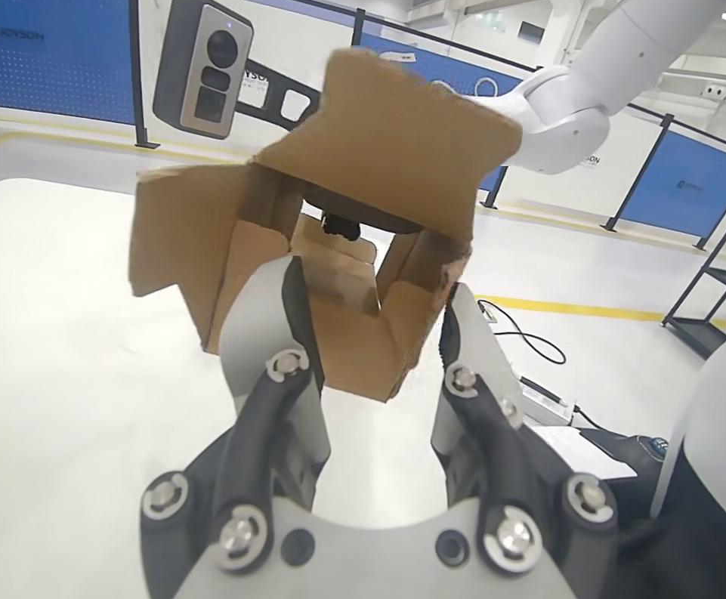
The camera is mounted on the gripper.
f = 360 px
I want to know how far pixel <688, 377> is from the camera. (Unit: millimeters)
It's roughly 1609 millimeters from the lens.
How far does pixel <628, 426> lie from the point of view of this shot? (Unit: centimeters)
Depth: 126.5 centimeters.
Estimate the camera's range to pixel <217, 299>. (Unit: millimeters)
Estimated at 126 millimeters.
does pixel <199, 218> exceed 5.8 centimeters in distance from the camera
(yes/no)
yes
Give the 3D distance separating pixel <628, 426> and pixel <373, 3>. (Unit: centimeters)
662.1 centimeters
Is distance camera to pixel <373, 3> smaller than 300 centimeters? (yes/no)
no
